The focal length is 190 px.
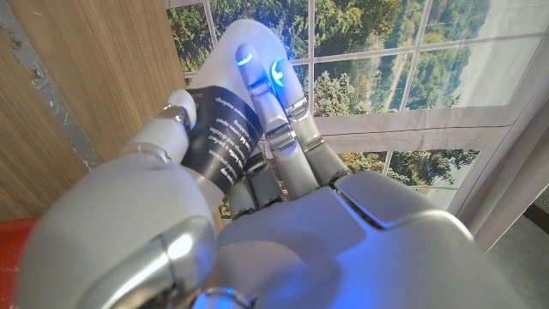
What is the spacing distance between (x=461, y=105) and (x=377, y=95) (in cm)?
17.3

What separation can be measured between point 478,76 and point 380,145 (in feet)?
0.671

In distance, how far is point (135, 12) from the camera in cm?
30.6

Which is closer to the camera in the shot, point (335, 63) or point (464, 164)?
point (335, 63)

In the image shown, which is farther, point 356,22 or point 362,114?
point 362,114

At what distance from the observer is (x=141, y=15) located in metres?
0.320

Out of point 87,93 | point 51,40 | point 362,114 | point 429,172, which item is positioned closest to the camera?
point 51,40

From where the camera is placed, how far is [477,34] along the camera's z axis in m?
0.343

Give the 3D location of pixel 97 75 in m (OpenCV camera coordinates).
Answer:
(-0.221, -0.097, 0.245)

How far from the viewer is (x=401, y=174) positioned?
518 millimetres

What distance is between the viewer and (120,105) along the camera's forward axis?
10.94 inches

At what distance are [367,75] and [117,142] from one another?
45.8 centimetres

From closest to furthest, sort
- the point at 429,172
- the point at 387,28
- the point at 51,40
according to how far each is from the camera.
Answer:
the point at 51,40 → the point at 387,28 → the point at 429,172

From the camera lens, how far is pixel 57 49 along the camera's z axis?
0.668 feet

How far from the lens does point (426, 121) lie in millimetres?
434

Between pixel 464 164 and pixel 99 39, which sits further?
pixel 464 164

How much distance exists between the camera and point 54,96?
0.660 ft

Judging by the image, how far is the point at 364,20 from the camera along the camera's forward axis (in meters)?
0.351

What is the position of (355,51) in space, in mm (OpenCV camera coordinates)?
(168, -195, 377)

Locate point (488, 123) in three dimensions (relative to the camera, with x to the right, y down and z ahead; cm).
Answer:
(47.7, -7.1, 42.0)

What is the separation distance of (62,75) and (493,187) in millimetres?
879

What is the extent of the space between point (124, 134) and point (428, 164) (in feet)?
2.160

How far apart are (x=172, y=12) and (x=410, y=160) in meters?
0.625
